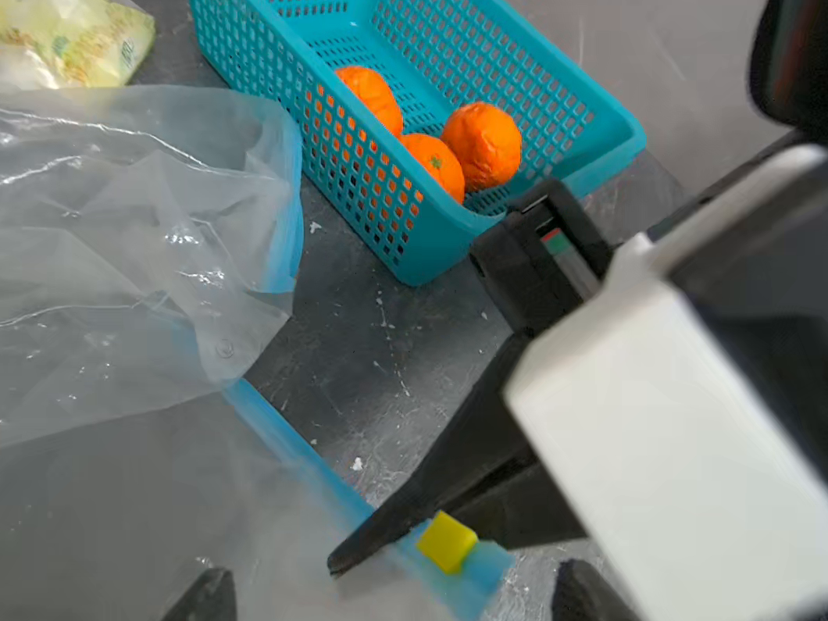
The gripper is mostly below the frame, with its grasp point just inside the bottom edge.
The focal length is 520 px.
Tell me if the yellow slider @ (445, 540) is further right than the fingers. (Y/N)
Y
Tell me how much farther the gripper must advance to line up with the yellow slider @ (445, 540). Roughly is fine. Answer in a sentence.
The approach depth from the fingertips to the yellow slider @ (445, 540) is about 2 cm.
